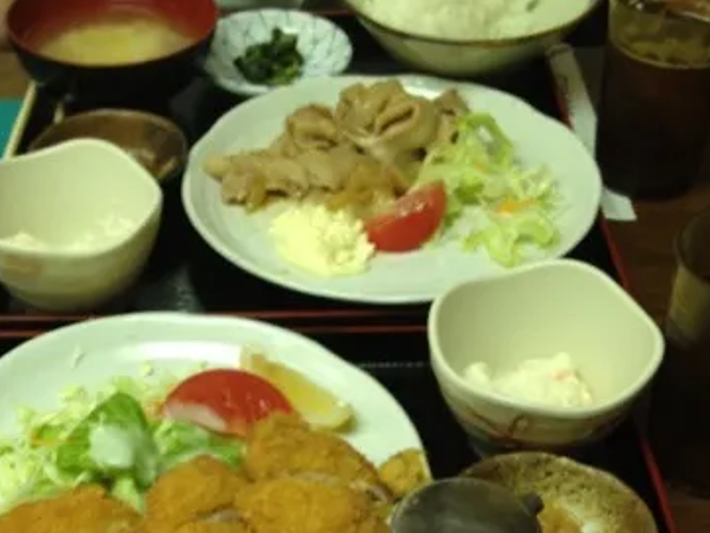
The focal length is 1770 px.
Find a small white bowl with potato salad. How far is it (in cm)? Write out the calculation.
Pixel: (541, 356)
Edge pixels: (431, 362), (663, 349)
Size in pixels = √((663 - 431)² + (362 - 349)²) = 232 px
True size ≈ 10.5 cm
Distance = focal length · true size / size in pixels = 1770 · 10.5 / 232 = 80.1 cm
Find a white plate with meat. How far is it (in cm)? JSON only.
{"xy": [95, 510], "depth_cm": 73.4}
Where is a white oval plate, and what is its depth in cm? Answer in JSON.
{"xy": [93, 362], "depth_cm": 83.1}
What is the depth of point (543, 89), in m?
1.040
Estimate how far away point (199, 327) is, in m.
0.838
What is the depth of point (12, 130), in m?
0.972
